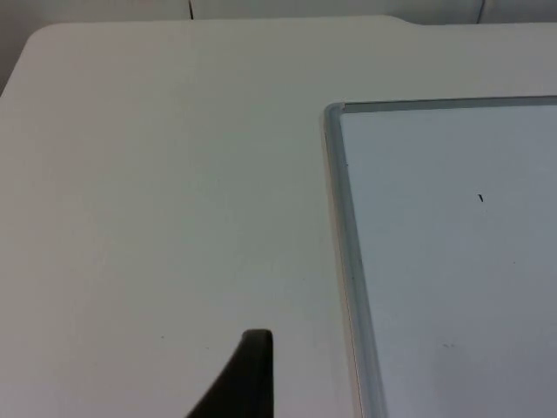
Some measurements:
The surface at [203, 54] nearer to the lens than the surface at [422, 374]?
nope

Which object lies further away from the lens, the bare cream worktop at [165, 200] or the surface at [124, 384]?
the bare cream worktop at [165, 200]

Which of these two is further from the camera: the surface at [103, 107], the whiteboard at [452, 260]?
the surface at [103, 107]

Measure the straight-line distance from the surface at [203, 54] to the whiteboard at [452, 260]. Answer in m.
0.401 m

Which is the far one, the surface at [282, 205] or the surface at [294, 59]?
the surface at [294, 59]

